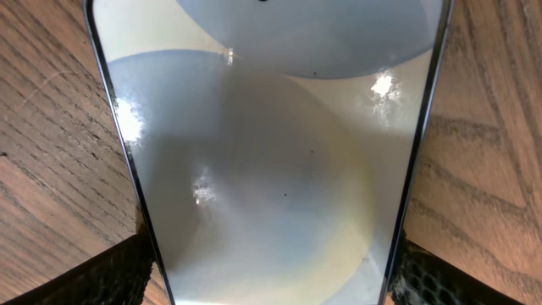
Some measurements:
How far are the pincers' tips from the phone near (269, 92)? 57 mm
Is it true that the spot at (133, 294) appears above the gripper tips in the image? no
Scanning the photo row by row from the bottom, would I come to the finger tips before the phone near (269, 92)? yes
